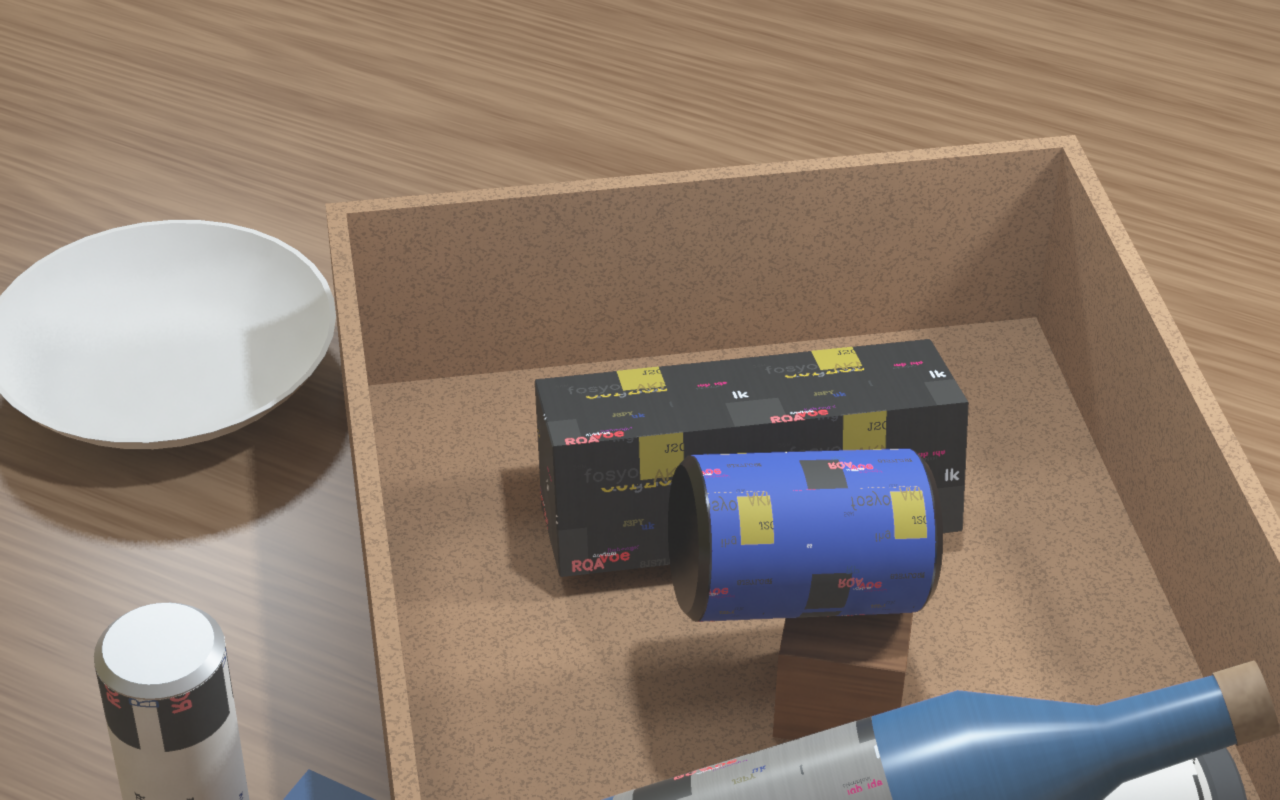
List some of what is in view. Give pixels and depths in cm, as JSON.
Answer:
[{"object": "box", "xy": [729, 409], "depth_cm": 114.8}]

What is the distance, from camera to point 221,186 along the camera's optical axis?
1.426 metres

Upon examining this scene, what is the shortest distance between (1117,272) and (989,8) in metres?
0.439

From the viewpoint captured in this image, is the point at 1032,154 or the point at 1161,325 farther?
the point at 1032,154

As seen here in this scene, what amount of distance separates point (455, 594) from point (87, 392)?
0.835 ft

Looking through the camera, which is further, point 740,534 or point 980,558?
point 980,558

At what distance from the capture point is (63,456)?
4.084ft

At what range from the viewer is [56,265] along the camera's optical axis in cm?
131.4

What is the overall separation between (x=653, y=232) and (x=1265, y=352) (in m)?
0.354

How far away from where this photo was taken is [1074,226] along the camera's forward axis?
1.252 meters

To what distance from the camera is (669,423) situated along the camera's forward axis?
1.138 m

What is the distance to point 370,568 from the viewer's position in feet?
3.338

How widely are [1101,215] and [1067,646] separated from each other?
226 mm

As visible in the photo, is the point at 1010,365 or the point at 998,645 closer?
the point at 998,645

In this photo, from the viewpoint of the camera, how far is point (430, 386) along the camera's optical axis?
4.217ft

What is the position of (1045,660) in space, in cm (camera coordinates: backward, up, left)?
(-113.9, -12.5, -19.5)

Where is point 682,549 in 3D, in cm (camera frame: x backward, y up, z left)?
(-105.3, -6.7, -1.9)

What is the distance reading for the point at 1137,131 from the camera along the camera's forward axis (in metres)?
1.479
